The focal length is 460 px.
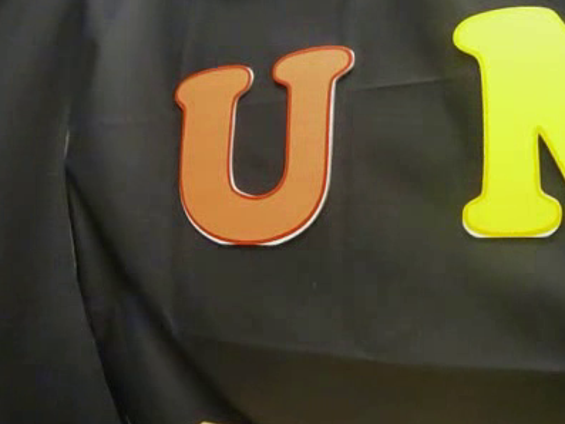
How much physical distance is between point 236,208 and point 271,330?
0.185m

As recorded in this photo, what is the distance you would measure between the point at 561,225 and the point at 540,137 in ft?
0.350

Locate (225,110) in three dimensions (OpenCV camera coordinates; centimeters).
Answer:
(-8.8, -15.5, 62.1)

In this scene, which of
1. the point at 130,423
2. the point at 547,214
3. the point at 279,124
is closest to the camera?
the point at 547,214

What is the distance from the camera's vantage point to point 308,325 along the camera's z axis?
55.7 centimetres

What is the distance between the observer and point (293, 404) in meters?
0.590

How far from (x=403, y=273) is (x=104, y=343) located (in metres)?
0.609

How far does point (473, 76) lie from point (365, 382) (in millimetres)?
427

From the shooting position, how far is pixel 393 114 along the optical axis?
0.487 m

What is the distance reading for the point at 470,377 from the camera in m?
0.450

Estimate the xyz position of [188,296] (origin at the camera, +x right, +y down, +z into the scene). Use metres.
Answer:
(-0.148, 0.134, 0.668)

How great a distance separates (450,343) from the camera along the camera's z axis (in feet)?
1.507

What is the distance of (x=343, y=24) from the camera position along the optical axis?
527 mm

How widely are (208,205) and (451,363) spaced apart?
1.297 ft

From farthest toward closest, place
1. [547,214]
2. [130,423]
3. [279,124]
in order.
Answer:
1. [130,423]
2. [279,124]
3. [547,214]

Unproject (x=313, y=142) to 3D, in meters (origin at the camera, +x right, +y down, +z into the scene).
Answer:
(0.034, -0.092, 0.544)

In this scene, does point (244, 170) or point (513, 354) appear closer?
point (513, 354)

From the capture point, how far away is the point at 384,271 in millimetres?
496

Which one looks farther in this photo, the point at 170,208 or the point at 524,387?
the point at 170,208

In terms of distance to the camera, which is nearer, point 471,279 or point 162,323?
point 471,279

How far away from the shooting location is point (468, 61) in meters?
0.437

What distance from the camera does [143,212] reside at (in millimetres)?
715

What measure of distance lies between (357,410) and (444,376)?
0.138 metres
